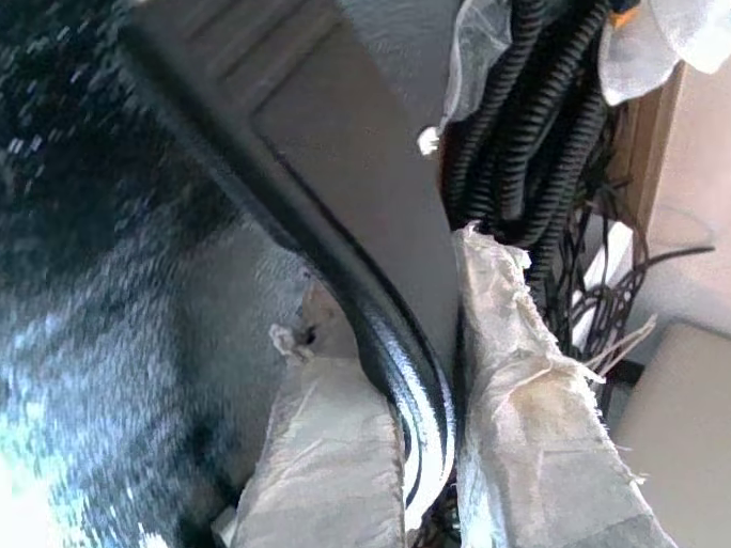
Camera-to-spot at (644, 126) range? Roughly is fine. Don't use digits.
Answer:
seven hundred forty millimetres
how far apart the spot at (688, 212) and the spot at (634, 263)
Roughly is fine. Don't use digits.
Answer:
eighty-one millimetres
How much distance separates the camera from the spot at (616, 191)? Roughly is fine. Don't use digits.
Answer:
seven hundred sixty millimetres
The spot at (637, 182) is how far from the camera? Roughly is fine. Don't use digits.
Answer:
seven hundred seventy-four millimetres
